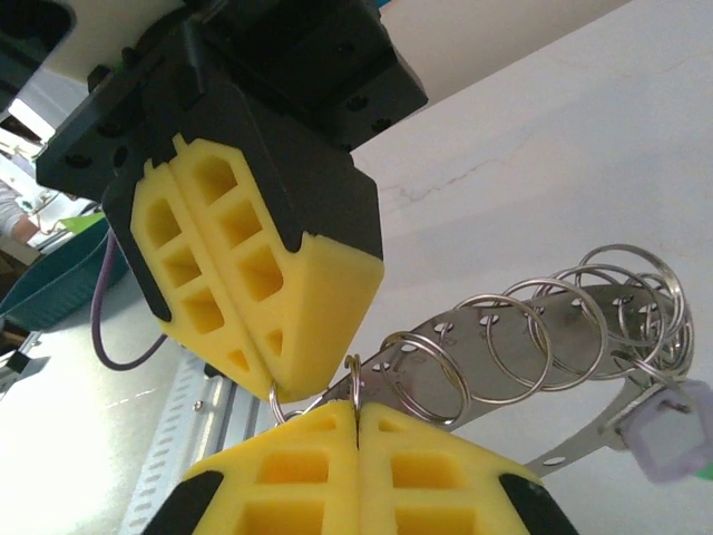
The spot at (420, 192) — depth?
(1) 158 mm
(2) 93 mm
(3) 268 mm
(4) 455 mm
4
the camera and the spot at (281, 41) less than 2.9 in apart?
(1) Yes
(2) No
2
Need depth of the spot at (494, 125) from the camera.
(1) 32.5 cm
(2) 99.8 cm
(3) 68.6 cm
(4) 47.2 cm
4
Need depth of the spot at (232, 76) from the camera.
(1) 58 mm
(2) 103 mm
2
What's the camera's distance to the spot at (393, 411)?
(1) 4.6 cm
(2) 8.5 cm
2
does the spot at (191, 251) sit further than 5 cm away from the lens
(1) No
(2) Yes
2
